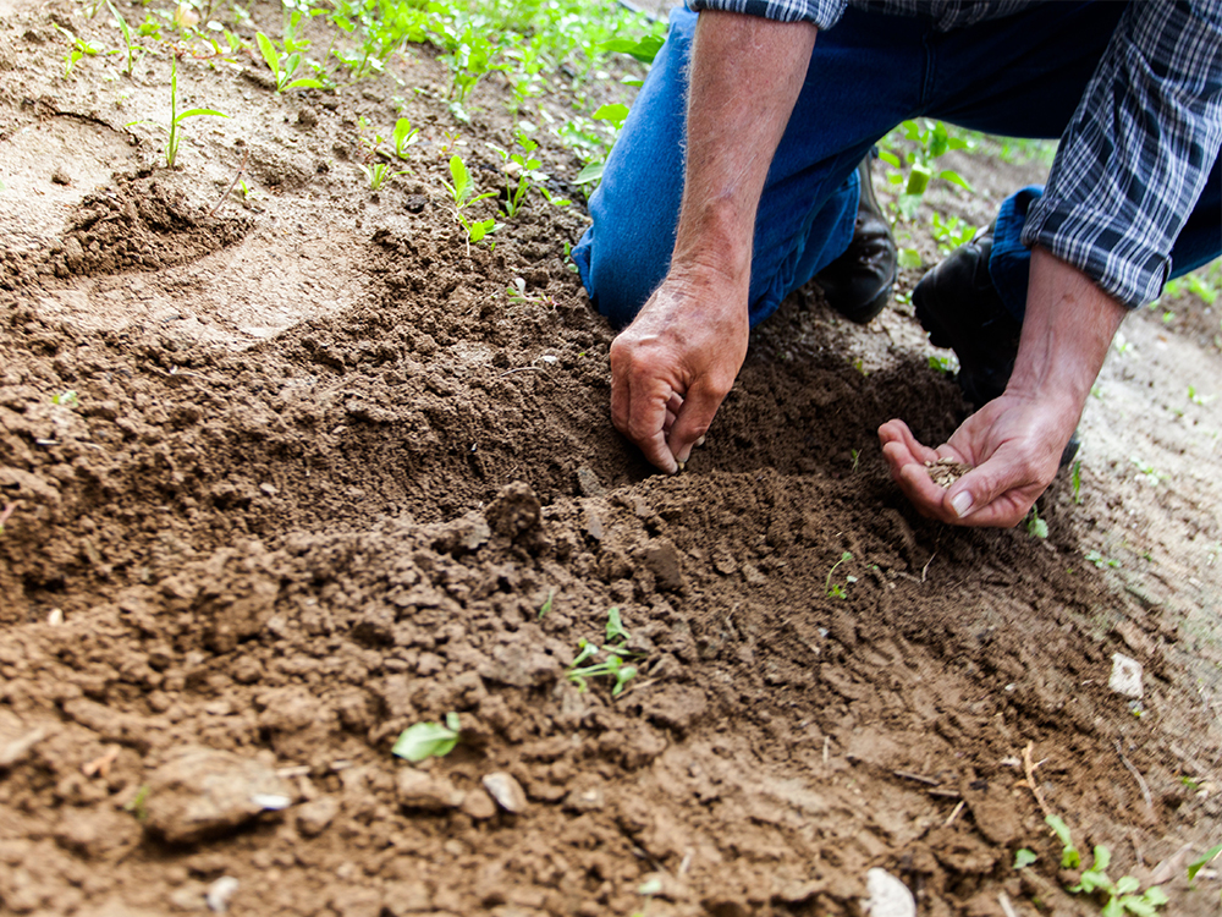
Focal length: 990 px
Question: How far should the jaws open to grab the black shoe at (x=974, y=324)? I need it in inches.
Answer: roughly 3.6 inches

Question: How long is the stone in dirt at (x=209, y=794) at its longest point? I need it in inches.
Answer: roughly 3.1 inches

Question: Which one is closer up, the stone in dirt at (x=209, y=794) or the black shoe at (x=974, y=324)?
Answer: the stone in dirt

